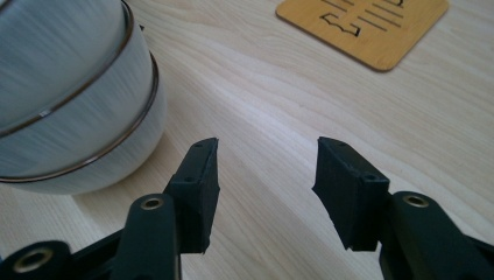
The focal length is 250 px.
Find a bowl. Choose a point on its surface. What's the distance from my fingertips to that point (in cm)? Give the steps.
Where the fingertips would meet: at (266, 159), depth ~ 11.2 cm
Bowl: at (80, 125), depth ~ 12.4 cm
Ahead = object depth - fingertip depth = 12.4 - 11.2 = 1.2 cm
Right of the fingertips ~ -9.0 cm
Down from the fingertips ~ -1.6 cm
Distance = sqrt(ahead**2 + right**2 + down**2) = sqrt(1.2**2 + (-9.0)**2 + (-1.6)**2) = 9.2 cm
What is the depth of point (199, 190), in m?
0.072
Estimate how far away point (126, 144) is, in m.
0.149
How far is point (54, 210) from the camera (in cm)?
18.8
